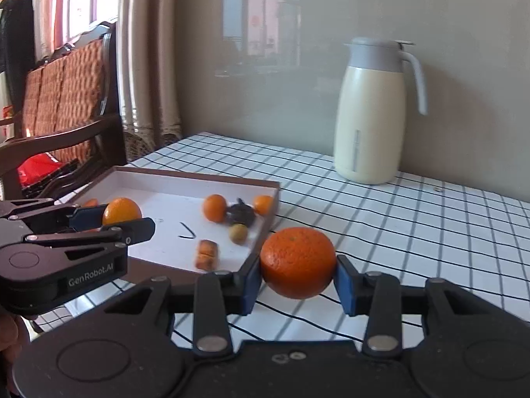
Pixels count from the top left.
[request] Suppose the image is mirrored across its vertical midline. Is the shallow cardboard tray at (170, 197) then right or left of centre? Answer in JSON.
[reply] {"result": "right"}
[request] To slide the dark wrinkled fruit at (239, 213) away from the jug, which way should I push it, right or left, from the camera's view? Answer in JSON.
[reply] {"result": "left"}
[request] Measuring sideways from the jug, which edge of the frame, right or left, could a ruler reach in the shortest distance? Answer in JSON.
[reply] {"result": "right"}
